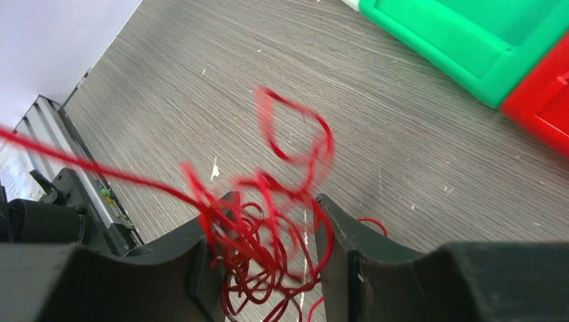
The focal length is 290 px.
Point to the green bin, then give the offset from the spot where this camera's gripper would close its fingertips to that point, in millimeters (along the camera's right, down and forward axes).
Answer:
[470, 40], offset (107, -86, 9)

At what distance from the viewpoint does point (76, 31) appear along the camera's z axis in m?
0.474

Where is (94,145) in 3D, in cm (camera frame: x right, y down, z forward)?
(-23.9, -2.5, 36.9)

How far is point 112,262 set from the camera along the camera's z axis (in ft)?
0.137

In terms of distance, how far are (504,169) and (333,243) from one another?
0.463 feet

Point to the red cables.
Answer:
[262, 255]

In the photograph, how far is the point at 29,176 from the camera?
41.3cm

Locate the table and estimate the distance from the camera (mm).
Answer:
(201, 80), 314 mm

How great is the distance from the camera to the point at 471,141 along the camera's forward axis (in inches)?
7.12

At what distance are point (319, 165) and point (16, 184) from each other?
463mm

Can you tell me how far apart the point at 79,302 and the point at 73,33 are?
588 mm

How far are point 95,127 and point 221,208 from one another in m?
0.353

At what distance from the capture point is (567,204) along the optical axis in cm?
15.2

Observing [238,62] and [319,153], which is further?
[238,62]

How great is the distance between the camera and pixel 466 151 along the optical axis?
0.593ft

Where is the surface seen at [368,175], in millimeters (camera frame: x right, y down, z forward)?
(61, 8, 203)

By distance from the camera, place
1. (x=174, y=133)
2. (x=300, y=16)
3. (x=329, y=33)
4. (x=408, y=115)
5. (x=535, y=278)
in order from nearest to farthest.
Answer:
(x=535, y=278) < (x=408, y=115) < (x=329, y=33) < (x=300, y=16) < (x=174, y=133)

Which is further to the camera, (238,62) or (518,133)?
(238,62)

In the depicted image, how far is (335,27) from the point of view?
0.256m

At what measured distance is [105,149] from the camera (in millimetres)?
356
